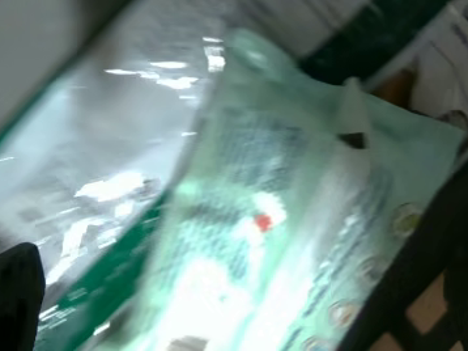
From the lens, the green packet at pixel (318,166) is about 142 mm away.
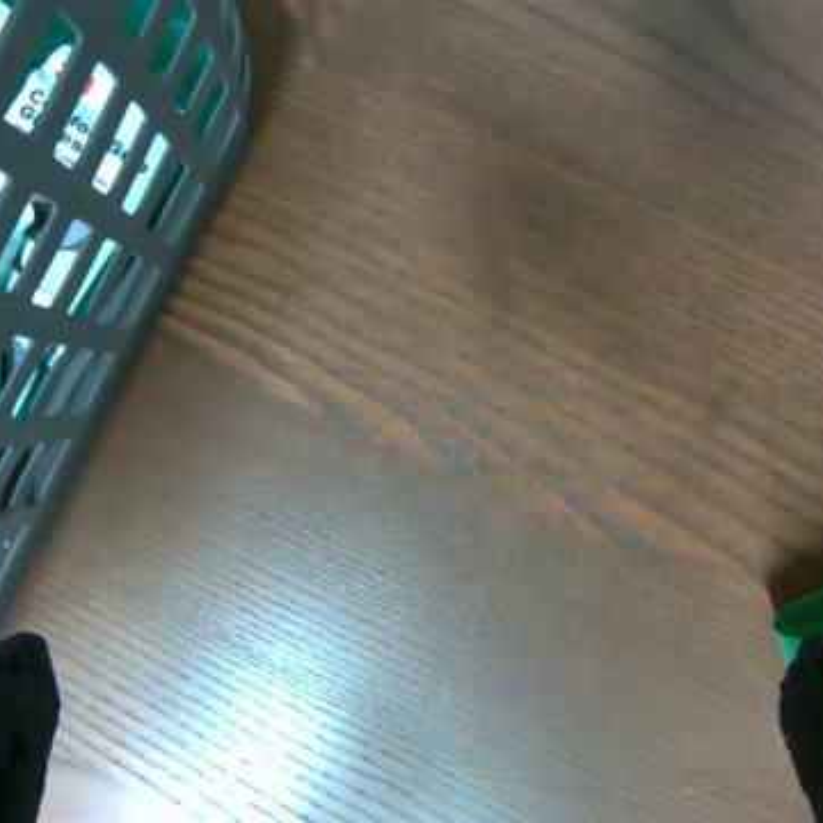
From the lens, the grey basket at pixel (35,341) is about 227 mm away.
